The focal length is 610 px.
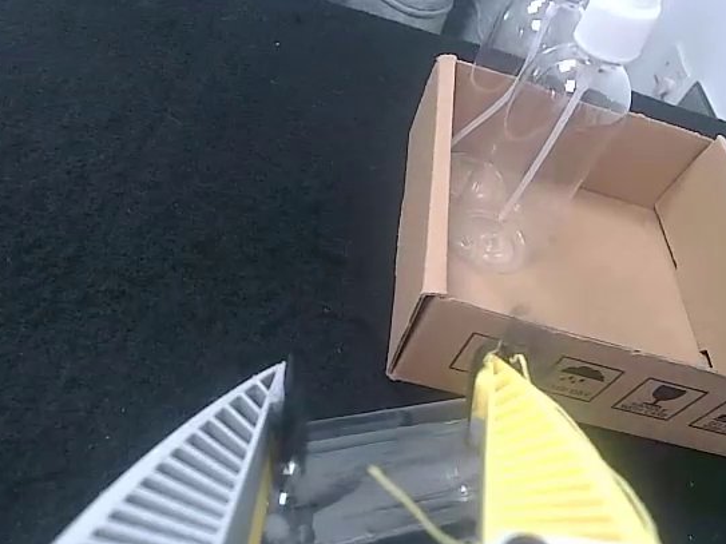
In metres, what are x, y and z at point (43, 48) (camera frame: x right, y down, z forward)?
(-0.159, -0.111, 0.305)

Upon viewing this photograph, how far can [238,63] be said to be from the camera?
33.9 cm

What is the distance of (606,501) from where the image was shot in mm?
87

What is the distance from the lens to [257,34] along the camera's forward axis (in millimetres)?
364

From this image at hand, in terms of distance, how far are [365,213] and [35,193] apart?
13.9 cm

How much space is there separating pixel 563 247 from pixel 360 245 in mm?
108

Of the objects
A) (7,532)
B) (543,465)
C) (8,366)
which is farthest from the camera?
(8,366)

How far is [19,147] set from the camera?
0.260m

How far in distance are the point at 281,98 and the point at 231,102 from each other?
27 millimetres

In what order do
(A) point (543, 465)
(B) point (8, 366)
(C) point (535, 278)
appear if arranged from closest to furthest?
(A) point (543, 465) → (B) point (8, 366) → (C) point (535, 278)

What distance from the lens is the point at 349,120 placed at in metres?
0.330

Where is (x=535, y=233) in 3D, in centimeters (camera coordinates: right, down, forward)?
(8.4, -1.9, 29.6)

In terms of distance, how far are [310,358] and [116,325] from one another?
0.231ft

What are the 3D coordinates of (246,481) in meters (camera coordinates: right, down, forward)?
(-0.019, 0.035, 0.101)

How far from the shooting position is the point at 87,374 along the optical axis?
0.203 m

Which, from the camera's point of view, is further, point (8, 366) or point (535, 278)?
point (535, 278)

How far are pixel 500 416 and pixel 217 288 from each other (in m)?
0.150

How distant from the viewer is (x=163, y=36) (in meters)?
0.338

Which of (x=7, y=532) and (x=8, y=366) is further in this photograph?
(x=8, y=366)

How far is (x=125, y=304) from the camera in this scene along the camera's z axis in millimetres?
224

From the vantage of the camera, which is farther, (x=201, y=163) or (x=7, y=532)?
(x=201, y=163)

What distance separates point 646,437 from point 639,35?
150 mm

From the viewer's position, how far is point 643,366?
0.656 ft
